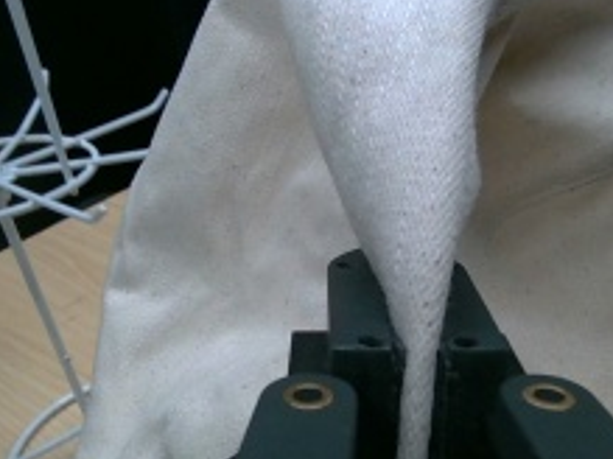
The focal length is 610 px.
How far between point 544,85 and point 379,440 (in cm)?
10.7

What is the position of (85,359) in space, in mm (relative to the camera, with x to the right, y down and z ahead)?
(-172, 102, 480)

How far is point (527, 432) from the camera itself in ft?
0.205

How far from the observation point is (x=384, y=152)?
91mm

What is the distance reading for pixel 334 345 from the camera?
3.13 inches

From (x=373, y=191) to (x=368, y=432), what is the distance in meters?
0.035

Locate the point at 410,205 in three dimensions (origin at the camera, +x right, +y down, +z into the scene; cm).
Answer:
(1.5, -0.3, 8.8)

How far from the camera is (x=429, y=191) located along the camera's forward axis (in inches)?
3.42

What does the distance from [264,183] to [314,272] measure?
3.0 cm

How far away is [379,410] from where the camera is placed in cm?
7.9

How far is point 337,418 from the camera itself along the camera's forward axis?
6.6cm

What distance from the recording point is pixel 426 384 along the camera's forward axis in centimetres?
8.1

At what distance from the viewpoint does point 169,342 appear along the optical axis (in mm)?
174

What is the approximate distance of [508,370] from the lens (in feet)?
0.255

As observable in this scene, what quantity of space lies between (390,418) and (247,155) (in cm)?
11.0

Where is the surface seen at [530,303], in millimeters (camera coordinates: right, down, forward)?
(63, 21, 166)
